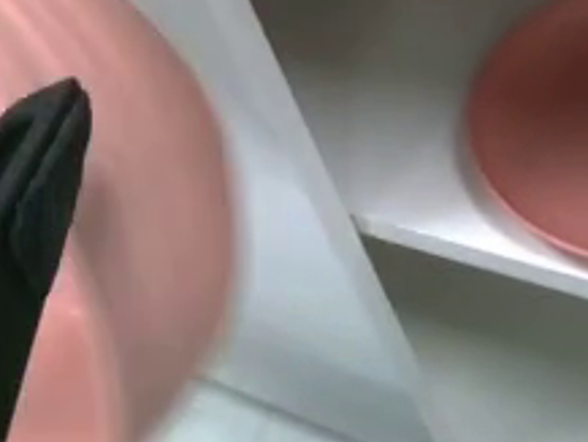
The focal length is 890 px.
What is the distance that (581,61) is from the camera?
14.94 inches

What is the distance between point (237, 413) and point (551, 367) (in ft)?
1.067

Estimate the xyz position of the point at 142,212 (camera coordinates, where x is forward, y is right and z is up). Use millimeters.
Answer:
(174, -29, 2)

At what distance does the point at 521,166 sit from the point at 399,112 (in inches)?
3.04

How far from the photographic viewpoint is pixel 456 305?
657 mm

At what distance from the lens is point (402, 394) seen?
1.733ft

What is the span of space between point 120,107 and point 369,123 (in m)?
0.265

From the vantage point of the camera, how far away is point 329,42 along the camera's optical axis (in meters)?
0.465

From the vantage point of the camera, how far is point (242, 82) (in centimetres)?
31.2

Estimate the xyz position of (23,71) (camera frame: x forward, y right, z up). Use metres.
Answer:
(0.163, -0.049, 0.027)

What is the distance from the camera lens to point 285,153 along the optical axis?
338 millimetres

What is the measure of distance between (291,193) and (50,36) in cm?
20.0

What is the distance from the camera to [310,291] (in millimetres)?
449

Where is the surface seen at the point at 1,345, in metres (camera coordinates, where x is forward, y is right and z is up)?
(0.100, -0.031, -0.013)

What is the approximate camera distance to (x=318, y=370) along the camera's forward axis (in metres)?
0.577

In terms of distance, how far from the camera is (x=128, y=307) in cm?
17.3
